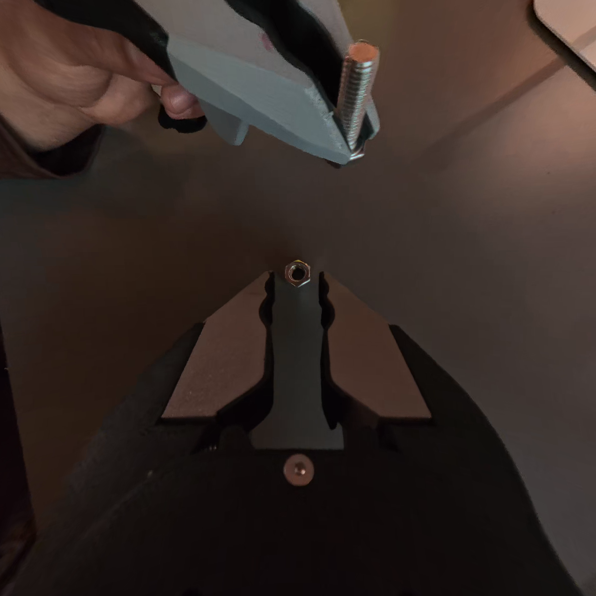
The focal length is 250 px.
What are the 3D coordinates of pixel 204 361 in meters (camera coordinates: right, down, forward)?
(-0.030, 0.020, 0.079)

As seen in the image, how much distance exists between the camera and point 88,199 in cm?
20.4

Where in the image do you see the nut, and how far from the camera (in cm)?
[297, 274], 14.8 cm

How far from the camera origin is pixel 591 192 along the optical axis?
0.15 metres

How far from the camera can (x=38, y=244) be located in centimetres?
20.2

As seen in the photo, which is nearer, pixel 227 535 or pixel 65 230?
pixel 227 535

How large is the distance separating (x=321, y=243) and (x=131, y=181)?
0.537 feet

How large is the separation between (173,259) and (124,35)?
125 millimetres

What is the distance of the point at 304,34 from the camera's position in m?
0.08

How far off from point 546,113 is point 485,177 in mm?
60

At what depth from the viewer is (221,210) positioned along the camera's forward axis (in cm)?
18.6

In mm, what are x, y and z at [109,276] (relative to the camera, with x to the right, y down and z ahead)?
(-142, -16, 188)

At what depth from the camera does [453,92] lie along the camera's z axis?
17.7cm

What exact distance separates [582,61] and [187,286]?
309 mm

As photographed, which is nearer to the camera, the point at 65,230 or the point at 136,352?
the point at 136,352

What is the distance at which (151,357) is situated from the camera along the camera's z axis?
17.1 cm

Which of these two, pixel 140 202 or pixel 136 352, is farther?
pixel 140 202

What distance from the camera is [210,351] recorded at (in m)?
0.08
